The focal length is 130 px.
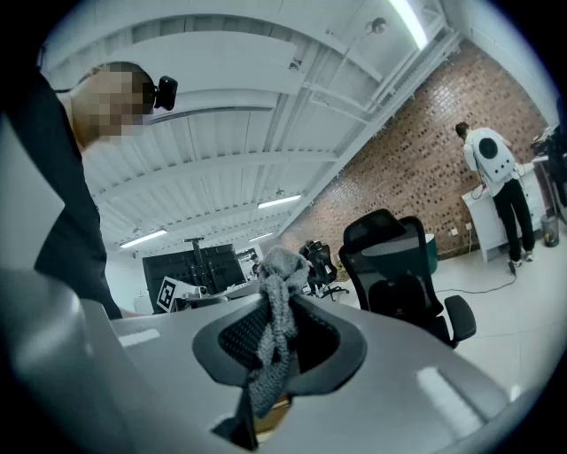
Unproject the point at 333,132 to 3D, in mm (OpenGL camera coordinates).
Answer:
(976, 1891, -2270)

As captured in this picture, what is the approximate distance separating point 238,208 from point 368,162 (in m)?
3.271

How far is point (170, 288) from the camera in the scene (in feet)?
0.789

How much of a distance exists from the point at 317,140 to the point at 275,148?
35.60 inches

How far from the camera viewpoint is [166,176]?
153.7 centimetres

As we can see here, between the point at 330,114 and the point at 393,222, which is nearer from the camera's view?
the point at 393,222

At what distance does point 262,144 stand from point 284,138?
0.394 m

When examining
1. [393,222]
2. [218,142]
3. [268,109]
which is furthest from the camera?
[218,142]

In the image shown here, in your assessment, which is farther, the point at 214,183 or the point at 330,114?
the point at 214,183

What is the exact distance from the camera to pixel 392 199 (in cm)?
206.4

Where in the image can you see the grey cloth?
(277, 310)

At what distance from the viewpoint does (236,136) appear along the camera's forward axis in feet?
5.461

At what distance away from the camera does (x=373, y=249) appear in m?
0.700

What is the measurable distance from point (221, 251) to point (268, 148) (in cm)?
187.0

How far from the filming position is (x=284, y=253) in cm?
11.3

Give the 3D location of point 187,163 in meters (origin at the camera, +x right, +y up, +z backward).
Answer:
(-1.483, 0.972, -1.674)

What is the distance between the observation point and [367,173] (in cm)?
238.2

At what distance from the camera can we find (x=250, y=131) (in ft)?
5.532
